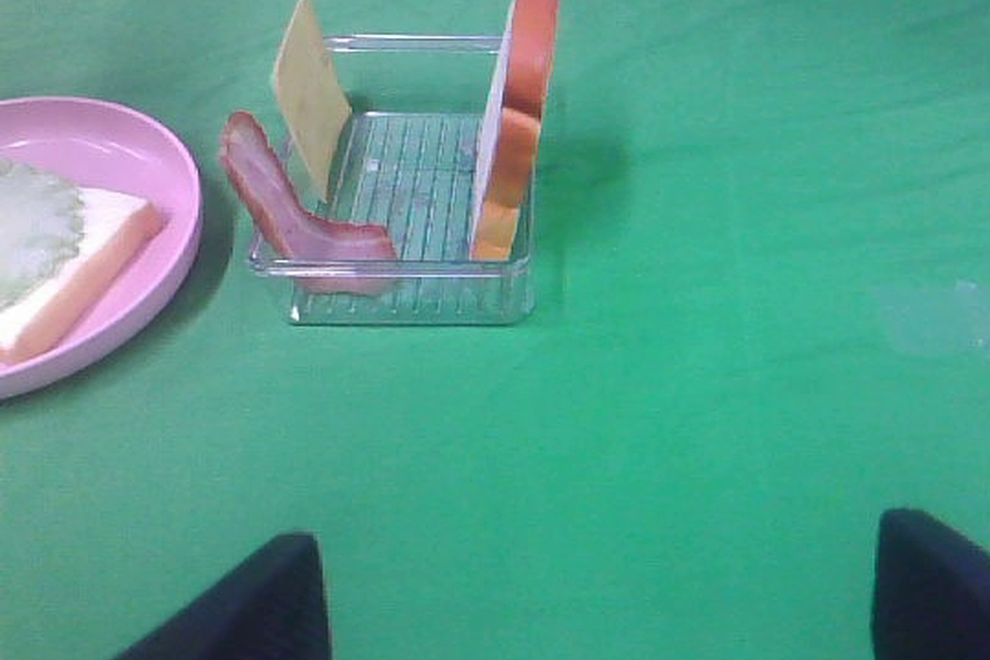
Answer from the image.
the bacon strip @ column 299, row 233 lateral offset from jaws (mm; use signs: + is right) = -138
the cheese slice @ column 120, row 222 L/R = left
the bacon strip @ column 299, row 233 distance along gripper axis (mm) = 357
